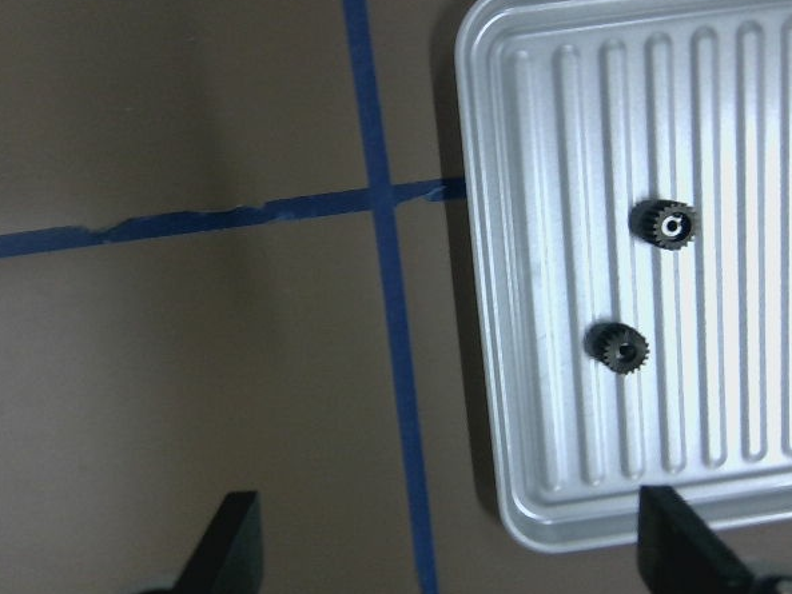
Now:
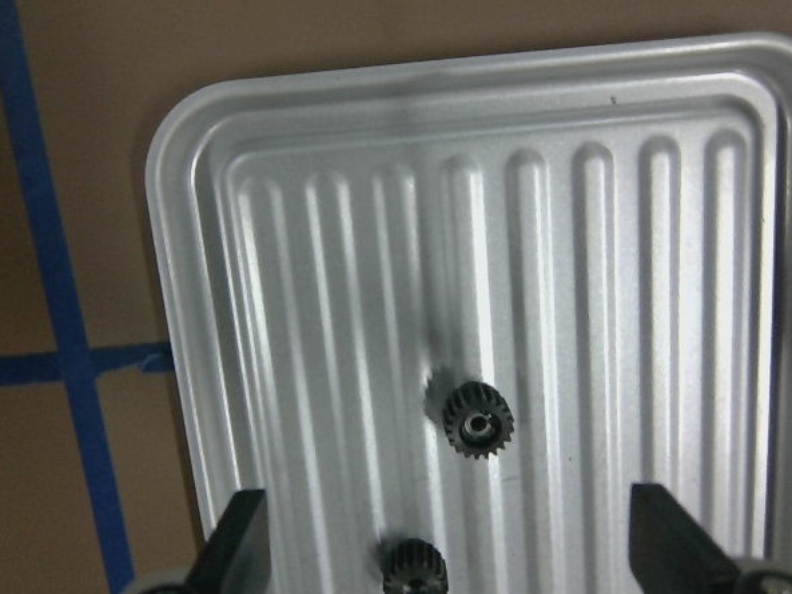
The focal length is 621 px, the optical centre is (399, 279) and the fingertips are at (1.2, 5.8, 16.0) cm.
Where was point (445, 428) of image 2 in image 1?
[645, 234]
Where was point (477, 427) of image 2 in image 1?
[671, 228]
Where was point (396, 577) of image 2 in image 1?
[612, 342]
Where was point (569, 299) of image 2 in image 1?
[732, 135]
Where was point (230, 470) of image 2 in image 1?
[505, 266]
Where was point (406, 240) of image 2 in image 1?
[621, 96]
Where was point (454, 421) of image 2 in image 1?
[654, 225]
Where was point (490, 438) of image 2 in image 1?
[682, 235]
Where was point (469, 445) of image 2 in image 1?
[666, 240]
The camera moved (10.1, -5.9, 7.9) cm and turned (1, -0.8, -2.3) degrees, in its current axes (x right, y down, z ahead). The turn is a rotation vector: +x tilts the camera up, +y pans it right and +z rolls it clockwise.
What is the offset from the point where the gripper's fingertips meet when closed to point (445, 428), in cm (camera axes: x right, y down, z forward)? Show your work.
In image 1: (645, 234)
Lens distortion: small
With the camera's turn undone = (645, 234) rotated by (-1, 0.8, 2.3) degrees = (656, 255)
Parallax in x = 656 - 445 = 211 px
Pixels from centre = 656 - 399 = 257 px
Depth = (focal length · move right - pixels from centre · move ahead) / parallax = (621 · 10.1 - 257 · 7.9) / 211 = (6272.1 - 2030.3) / 211 = 4241.8 / 211 = 20.1 cm
Right of the camera = (x - centre x) · depth / focal length = (445 - 399) · 20.1 / 621 = 1.5 cm
Down from the camera = (y - centre y) · depth / focal length = (428 - 279) · 20.1 / 621 = 4.8 cm
From the fingertips = (right, down, depth) - fingertips = (1.5, 4.8, 20.1) - (1.2, 5.8, 16.0) = (0.3, -1.0, 4.1) cm
Between the fingers? no
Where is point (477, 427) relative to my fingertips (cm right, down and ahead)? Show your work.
In image 1: (671, 228)
Lens distortion: small
With the camera's turn undone = (671, 228) rotated by (-1, 0.8, 2.3) degrees = (683, 250)
Parallax in x = 683 - 477 = 206 px
Pixels from centre = 683 - 399 = 284 px
Depth = (focal length · move right - pixels from centre · move ahead) / parallax = (621 · 10.1 - 284 · 7.9) / 206 = (6272.1 - 2243.6) / 206 = 4028.5 / 206 = 19.6 cm
Right of the camera = (x - centre x) · depth / focal length = (477 - 399) · 19.6 / 621 = 2.5 cm
Down from the camera = (y - centre y) · depth / focal length = (427 - 279) · 19.6 / 621 = 4.7 cm
From the fingertips = (right, down, depth) - fingertips = (2.5, 4.7, 19.6) - (1.2, 5.8, 16.0) = (1.3, -1.1, 3.6) cm
Between the fingers? no
